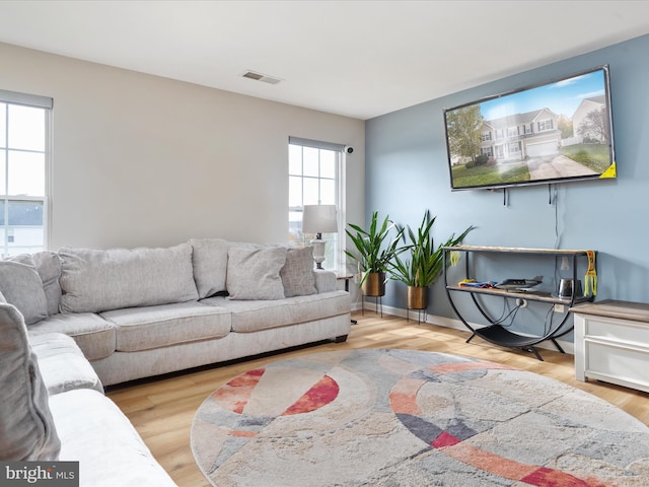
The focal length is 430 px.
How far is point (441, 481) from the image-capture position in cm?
174

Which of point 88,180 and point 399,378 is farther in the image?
point 88,180

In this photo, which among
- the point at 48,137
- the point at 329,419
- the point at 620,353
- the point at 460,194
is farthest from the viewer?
the point at 460,194

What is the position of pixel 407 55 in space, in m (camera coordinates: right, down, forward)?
(0.67, -1.52, 3.47)

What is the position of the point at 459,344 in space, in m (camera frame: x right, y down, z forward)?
(1.23, 0.92, 3.92)

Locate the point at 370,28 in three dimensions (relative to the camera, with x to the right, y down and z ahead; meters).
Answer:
(0.32, -1.50, 3.02)

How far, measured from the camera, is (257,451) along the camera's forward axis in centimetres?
198

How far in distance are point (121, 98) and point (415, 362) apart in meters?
3.31

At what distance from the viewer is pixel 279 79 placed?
402cm

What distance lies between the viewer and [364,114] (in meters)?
5.26

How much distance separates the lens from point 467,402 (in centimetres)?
254

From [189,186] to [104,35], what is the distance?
142cm

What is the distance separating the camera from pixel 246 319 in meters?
3.30

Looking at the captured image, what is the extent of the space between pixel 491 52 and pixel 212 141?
2.63m

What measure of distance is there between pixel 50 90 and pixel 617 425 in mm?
4455

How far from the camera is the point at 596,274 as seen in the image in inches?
136

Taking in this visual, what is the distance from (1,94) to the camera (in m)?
3.21

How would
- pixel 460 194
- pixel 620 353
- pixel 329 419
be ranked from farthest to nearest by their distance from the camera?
pixel 460 194
pixel 620 353
pixel 329 419

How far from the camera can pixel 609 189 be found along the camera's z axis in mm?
3373

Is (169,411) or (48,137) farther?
(48,137)

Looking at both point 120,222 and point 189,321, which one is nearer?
point 189,321

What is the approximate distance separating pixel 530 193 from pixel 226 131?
2969 millimetres

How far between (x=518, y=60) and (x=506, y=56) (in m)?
0.17
